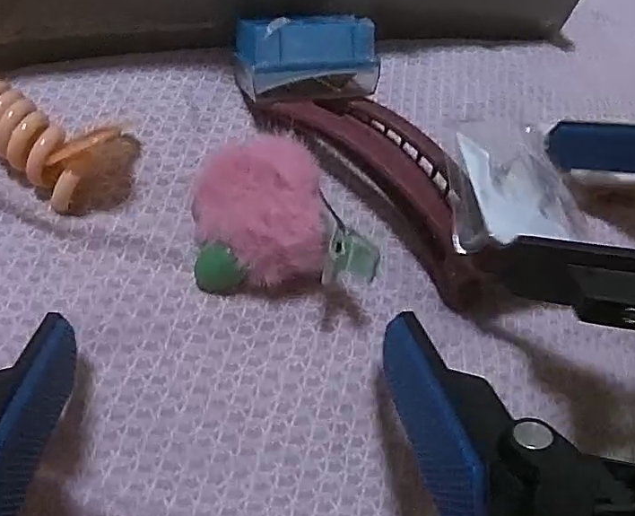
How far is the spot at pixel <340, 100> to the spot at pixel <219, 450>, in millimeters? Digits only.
113

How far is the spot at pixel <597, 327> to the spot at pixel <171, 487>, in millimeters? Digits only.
145

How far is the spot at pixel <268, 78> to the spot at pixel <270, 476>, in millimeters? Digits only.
115

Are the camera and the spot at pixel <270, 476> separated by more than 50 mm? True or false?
True.

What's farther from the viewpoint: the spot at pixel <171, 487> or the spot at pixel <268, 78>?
spot at pixel <268, 78>

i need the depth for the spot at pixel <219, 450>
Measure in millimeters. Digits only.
123

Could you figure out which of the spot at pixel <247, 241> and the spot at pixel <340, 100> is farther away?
spot at pixel <340, 100>

